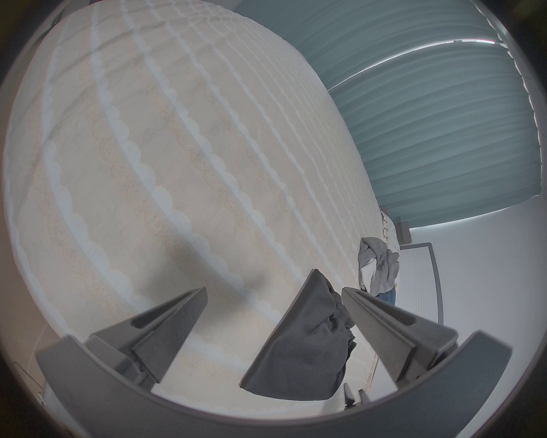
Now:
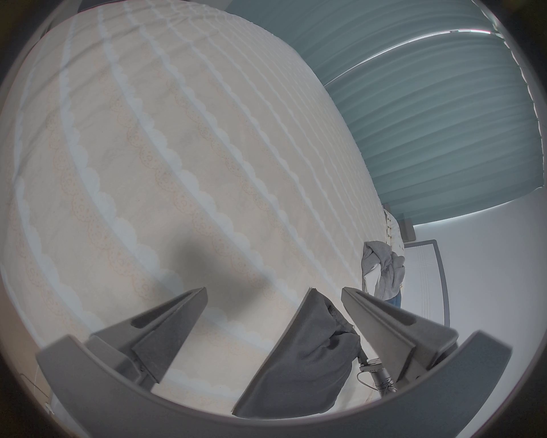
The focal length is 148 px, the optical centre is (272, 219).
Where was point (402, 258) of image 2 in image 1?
[396, 255]
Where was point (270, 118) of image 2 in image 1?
[280, 118]
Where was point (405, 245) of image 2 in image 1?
[400, 246]
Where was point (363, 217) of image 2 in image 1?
[360, 214]
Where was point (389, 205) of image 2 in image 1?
[386, 208]
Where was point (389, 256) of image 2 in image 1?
[385, 252]
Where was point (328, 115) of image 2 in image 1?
[330, 118]
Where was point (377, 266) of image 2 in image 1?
[373, 260]
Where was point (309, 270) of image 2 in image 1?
[312, 252]
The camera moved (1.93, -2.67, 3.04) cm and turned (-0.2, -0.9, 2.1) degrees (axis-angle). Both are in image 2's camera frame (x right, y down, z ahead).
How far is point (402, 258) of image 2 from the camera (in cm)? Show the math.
Same point in image 1: (396, 255)
Lens distortion: too large to triangulate
Depth ≈ 43.1 cm
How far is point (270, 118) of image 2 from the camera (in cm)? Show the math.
Same point in image 1: (280, 118)
Lens distortion: too large to triangulate
Depth ≈ 25.1 cm
